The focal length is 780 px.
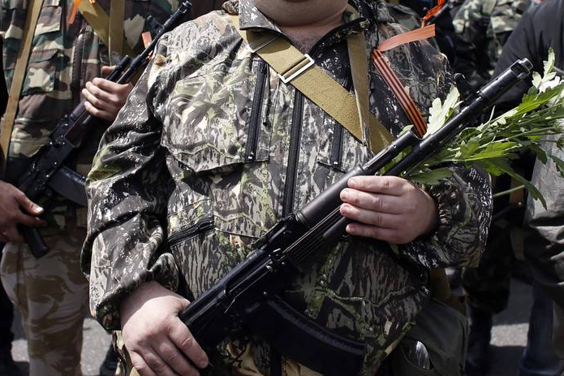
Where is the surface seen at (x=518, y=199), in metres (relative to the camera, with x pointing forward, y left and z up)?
(3.59, -1.09, -0.05)

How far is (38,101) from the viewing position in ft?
10.1

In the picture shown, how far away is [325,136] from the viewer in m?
2.02

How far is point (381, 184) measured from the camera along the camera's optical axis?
6.05ft

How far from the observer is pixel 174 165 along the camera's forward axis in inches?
82.2

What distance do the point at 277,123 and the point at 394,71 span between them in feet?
1.21

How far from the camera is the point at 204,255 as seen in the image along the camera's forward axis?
79.4 inches

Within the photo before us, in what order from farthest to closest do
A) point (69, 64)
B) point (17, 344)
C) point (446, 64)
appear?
point (17, 344) → point (69, 64) → point (446, 64)

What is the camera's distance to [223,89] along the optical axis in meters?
2.05

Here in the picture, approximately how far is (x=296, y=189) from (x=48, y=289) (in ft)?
5.21

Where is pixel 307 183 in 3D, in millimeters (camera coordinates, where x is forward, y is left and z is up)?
(1987, -66, 13)

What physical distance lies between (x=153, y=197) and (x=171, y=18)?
1.02 m

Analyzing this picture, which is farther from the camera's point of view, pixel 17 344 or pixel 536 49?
pixel 17 344

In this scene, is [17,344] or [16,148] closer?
[16,148]

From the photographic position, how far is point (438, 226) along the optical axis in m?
2.00

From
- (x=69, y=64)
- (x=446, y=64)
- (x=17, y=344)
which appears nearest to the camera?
(x=446, y=64)

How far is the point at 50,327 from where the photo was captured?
3.20m

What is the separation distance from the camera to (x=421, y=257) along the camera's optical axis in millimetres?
1999

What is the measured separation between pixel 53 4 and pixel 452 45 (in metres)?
2.21

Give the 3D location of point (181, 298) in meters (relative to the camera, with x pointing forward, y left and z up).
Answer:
(2.00, 0.25, -0.28)

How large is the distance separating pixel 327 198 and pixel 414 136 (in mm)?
259

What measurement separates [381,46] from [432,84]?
7.3 inches

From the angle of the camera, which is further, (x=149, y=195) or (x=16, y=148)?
(x=16, y=148)
